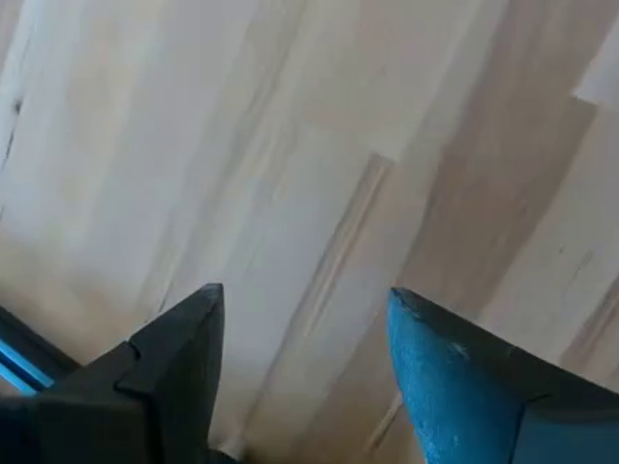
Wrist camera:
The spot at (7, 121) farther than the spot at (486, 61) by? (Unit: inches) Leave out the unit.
2.7

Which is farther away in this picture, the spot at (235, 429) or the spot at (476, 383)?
spot at (235, 429)

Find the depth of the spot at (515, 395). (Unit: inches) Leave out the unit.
2.6

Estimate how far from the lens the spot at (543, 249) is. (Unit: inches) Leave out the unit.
7.1

